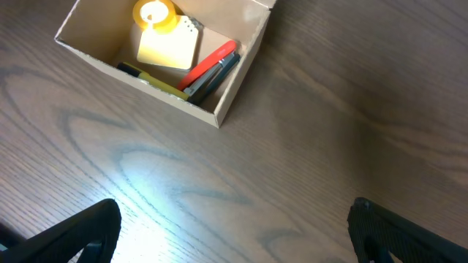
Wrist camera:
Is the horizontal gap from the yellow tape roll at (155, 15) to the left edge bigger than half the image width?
no
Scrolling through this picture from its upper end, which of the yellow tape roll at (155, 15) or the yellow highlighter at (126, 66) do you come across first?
the yellow tape roll
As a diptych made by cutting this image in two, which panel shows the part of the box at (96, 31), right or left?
left
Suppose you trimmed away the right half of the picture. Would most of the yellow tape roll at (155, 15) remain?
yes
